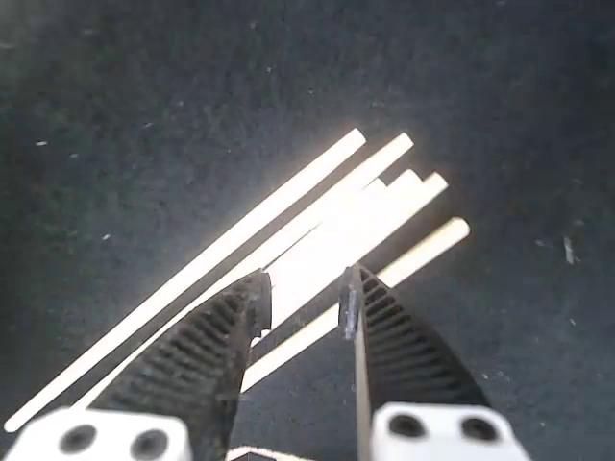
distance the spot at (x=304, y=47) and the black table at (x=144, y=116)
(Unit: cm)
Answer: 4.6 cm
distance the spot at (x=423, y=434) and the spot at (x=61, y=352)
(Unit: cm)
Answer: 14.3 cm
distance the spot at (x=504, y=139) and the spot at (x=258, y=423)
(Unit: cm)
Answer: 14.2 cm
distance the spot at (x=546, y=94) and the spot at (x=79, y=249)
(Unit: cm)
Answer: 14.3 cm
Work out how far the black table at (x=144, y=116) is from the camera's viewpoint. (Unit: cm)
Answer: 11.8 cm
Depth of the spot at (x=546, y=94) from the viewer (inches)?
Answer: 4.4 in
